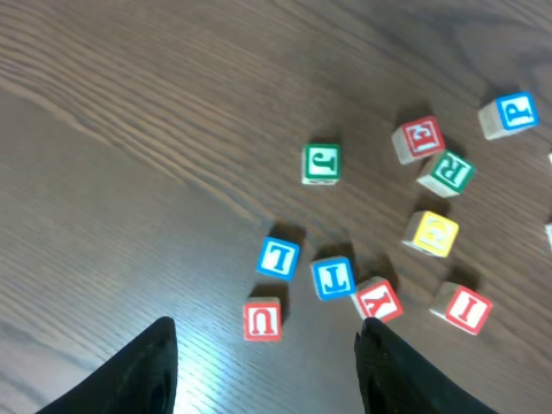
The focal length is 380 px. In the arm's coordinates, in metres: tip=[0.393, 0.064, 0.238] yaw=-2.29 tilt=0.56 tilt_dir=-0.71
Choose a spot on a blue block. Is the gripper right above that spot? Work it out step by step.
Blue block: at (280, 252)
Where the gripper would land: (263, 275)
Error right in the picture ~ 0.014 m
Error up in the picture ~ 0.019 m
Picture right, in the arm's axes = (cos(yaw), sin(yaw)) = (cos(-2.29), sin(-2.29)) = (-0.659, -0.752)
Picture up, in the arm's axes = (-sin(yaw), cos(yaw)) = (0.752, -0.659)
Move = error right * picture right + error up * picture up = 0.014 * (-0.659, -0.752) + 0.019 * (0.752, -0.659) = (0.005, -0.023) m
New position = tip + move = (0.393, 0.064) + (0.005, -0.023) = (0.398, 0.041) m
Distance to move = sqrt(0.005**2 + (-0.023)**2) = 0.024 m
Lined up (within 0.02 m)? 0.024 >= 0.02, so no
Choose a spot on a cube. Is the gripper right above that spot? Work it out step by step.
Cube: at (507, 116)
Where the gripper would land: (263, 275)
Error right in the picture ~ 0.207 m
Error up in the picture ~ 0.136 m
Picture right, in the arm's axes = (cos(yaw), sin(yaw)) = (cos(-2.29), sin(-2.29)) = (-0.659, -0.752)
Picture up, in the arm's axes = (-sin(yaw), cos(yaw)) = (0.752, -0.659)
Move = error right * picture right + error up * picture up = 0.207 * (-0.659, -0.752) + 0.136 * (0.752, -0.659) = (-0.034, -0.245) m
New position = tip + move = (0.393, 0.064) + (-0.034, -0.245) = (0.359, -0.181) m
Distance to move = sqrt((-0.034)**2 + (-0.245)**2) = 0.247 m
Lined up (within 0.02 m)? 0.247 >= 0.02, so no
